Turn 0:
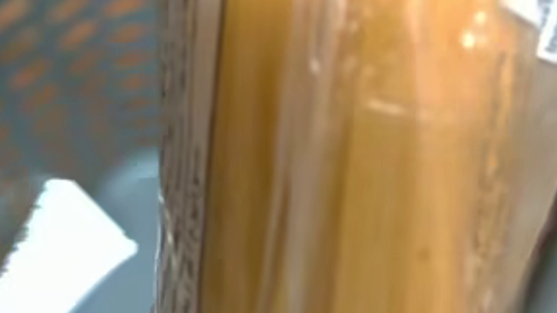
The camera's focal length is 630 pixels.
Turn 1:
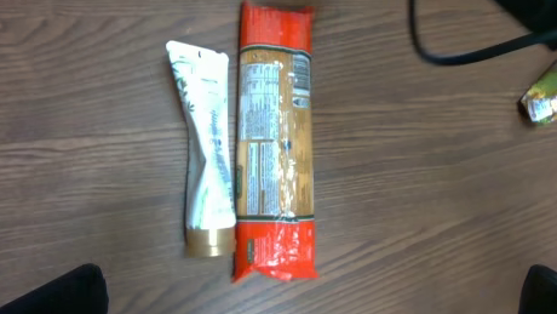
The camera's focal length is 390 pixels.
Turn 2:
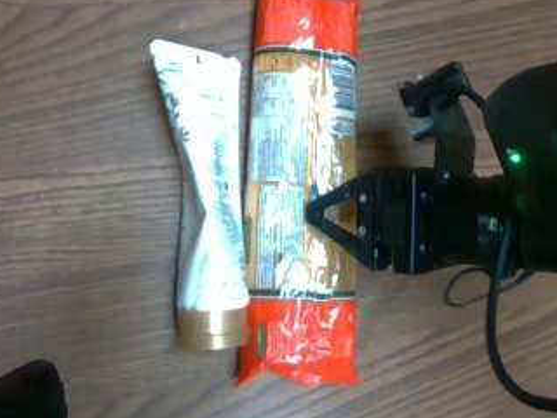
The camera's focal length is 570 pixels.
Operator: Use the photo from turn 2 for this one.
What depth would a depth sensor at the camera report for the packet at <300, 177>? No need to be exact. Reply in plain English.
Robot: That's 410 millimetres.
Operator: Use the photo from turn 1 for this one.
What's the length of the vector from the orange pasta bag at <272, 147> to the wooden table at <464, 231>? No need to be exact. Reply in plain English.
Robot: It's about 281 millimetres.
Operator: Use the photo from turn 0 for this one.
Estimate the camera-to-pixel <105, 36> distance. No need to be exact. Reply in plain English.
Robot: Somewhere near 381 millimetres.
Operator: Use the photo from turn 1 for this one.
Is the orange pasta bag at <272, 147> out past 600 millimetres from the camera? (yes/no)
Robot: No
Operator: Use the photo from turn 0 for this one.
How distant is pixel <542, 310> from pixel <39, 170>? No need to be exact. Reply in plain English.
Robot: About 309 millimetres, straight-line.
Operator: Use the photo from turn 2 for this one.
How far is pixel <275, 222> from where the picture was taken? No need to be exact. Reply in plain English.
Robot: Maybe 410 millimetres.
